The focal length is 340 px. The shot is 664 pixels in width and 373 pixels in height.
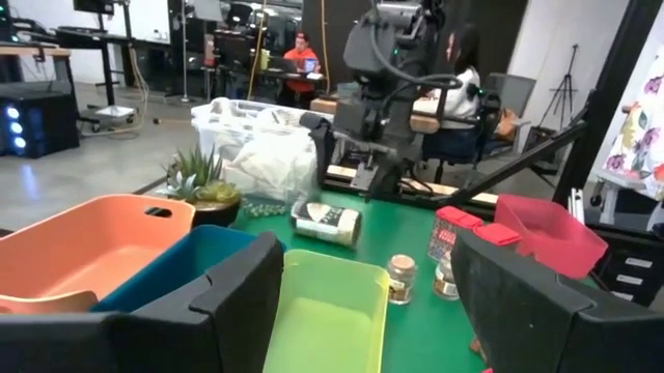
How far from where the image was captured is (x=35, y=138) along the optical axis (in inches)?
115.52

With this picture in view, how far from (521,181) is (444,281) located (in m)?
3.602

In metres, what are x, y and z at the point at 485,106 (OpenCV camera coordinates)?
(0.923, -0.517, 2.059)

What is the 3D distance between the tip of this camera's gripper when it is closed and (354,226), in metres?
0.417

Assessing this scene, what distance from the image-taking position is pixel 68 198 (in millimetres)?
2347

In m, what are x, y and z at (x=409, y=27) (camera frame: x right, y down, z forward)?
(0.099, -0.218, 0.448)

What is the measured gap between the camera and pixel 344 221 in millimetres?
522

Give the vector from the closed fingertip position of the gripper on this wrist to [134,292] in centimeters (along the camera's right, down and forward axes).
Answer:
(-21.1, 8.4, 22.3)

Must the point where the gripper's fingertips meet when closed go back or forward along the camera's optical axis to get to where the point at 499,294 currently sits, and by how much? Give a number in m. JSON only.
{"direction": "back", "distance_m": 0.031}

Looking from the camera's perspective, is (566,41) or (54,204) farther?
(566,41)

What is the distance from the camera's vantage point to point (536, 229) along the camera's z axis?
2.335 ft

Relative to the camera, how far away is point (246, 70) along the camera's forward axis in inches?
157.79

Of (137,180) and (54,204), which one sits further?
(137,180)

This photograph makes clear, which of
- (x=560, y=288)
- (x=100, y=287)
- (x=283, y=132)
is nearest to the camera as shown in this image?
(x=560, y=288)

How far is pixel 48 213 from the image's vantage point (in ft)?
6.987

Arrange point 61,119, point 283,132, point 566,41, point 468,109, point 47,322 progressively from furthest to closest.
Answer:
point 566,41 > point 61,119 > point 468,109 > point 283,132 > point 47,322

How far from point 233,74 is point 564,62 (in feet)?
12.970

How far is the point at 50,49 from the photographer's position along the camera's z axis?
114.08 inches

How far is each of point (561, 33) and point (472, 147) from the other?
2.669 m

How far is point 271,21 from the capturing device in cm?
399.3

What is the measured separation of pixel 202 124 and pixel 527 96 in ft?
10.392

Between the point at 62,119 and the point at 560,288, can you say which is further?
the point at 62,119

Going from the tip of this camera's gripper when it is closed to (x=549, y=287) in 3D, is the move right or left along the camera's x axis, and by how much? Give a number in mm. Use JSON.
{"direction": "right", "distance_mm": 33}

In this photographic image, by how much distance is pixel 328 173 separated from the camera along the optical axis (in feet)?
2.801

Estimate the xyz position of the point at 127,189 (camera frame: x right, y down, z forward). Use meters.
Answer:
(-1.613, -0.007, 2.587)

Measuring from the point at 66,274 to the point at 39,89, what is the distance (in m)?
3.657

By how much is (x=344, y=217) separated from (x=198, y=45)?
4.579 meters
